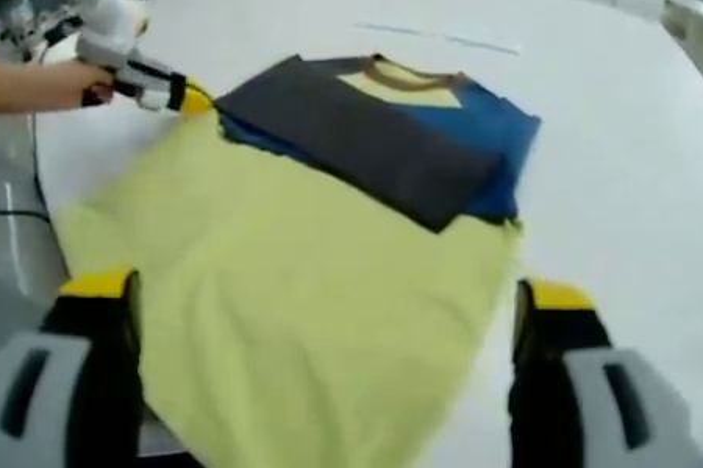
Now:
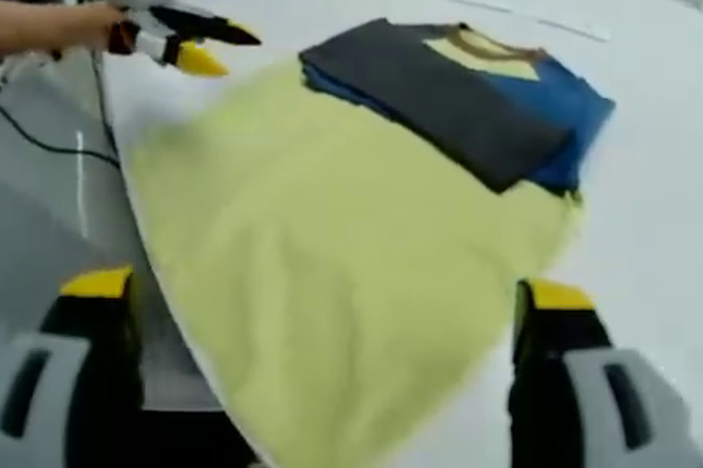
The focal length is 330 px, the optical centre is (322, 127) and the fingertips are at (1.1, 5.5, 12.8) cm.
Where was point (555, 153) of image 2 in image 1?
[488, 182]
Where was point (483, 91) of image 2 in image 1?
[406, 126]
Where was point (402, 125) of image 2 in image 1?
[327, 172]
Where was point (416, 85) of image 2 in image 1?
[336, 127]
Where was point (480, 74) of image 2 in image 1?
[401, 107]
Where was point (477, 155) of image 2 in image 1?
[408, 195]
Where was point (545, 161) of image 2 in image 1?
[480, 191]
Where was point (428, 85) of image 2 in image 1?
[349, 125]
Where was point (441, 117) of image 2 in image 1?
[366, 160]
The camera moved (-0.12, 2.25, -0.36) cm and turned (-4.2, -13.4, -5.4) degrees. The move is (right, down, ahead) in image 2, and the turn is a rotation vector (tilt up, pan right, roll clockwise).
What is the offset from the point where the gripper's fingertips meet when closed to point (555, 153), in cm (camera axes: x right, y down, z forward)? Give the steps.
In image 1: (488, 182)
Lens distortion: too large to triangulate
Depth ≈ 20.4 cm
Right of the camera ≈ 17.6 cm
Down from the camera ≈ 2.0 cm
From the fingertips = (right, down, depth) - fingertips = (17.6, 2.0, 20.4) - (1.1, 5.5, 12.8) = (16.5, -3.5, 7.6) cm
Between the fingers? no
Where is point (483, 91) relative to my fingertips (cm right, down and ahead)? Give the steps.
In image 1: (406, 126)
Lens distortion: too large to triangulate
Depth ≈ 28.5 cm
Right of the camera ≈ 15.2 cm
Down from the camera ≈ -3.5 cm
From the fingertips = (right, down, depth) - fingertips = (15.2, -3.5, 28.5) - (1.1, 5.5, 12.8) = (14.1, -9.0, 15.7) cm
Between the fingers? no
